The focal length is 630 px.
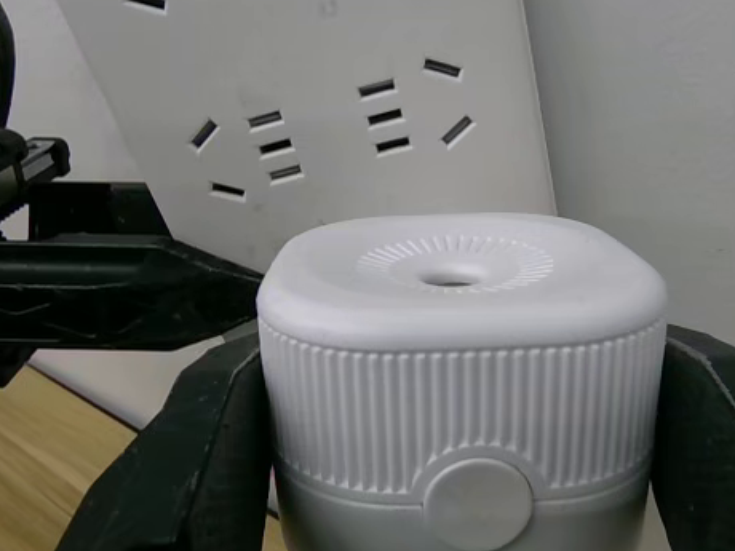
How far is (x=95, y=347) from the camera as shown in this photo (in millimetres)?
144

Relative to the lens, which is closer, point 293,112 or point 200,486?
point 200,486

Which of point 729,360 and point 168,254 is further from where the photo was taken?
point 168,254

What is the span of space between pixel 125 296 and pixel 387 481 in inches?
3.38

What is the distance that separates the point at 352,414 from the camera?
72mm

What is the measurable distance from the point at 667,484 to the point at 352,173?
0.085m

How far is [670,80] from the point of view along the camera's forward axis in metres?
0.153

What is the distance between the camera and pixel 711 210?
0.163 m

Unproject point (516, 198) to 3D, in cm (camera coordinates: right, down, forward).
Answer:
(3.4, -1.7, 14.0)

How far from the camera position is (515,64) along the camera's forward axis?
126 millimetres

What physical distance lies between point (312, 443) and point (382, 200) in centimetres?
7.2

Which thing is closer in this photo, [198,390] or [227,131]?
[198,390]

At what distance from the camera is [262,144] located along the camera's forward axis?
0.430 ft

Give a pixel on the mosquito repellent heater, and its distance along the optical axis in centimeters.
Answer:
[460, 409], 7.0 centimeters

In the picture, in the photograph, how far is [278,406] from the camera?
8.0 cm

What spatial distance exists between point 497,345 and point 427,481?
0.060 ft

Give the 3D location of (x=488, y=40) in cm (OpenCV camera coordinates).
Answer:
(2.4, -4.7, 12.3)

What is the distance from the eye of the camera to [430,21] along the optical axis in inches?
4.74
